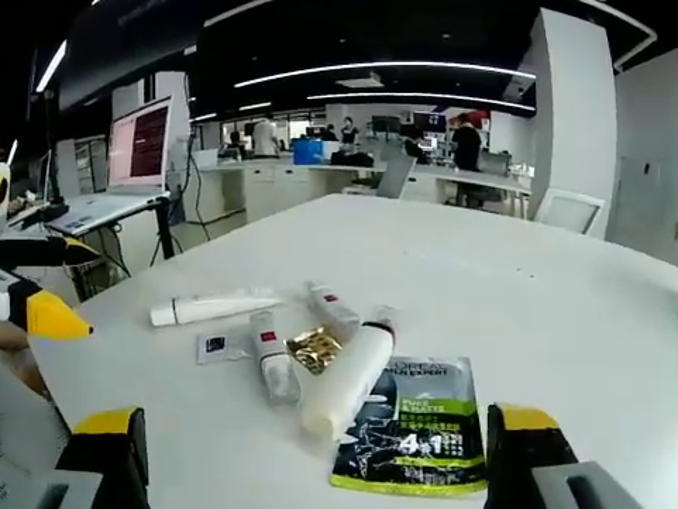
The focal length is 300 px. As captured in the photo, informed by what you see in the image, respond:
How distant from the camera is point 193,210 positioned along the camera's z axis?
357.1 cm

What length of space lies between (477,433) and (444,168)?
3144 millimetres

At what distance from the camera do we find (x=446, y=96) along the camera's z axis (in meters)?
5.36

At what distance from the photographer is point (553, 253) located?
635 mm

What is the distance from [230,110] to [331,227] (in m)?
5.72

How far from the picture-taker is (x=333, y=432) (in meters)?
0.19

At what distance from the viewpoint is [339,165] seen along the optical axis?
2.69 meters

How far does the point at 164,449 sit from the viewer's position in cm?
17.4

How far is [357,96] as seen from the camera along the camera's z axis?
5.68m

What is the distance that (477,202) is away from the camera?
10.605 feet

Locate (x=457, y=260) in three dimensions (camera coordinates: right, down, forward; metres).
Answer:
(0.241, 0.008, 0.571)

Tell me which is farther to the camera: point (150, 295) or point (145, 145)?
point (145, 145)

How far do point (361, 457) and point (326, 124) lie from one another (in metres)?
6.31

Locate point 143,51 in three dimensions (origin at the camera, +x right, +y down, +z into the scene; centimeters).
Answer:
(-41.9, -47.1, 43.9)

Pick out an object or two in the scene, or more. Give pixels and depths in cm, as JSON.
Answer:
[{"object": "gold packet", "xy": [320, 350], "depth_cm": 31.3}, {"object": "long white tube", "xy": [212, 309], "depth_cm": 36.0}, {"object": "fat white bottle", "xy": [341, 384], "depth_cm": 22.0}, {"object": "green-black sachet", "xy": [422, 422], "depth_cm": 21.5}, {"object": "small blue-and-white sachet", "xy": [216, 347], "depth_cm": 30.8}]

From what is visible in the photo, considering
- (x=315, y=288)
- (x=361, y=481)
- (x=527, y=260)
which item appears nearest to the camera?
(x=361, y=481)

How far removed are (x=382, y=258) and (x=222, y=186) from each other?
3.66 metres

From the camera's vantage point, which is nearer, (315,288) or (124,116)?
(315,288)
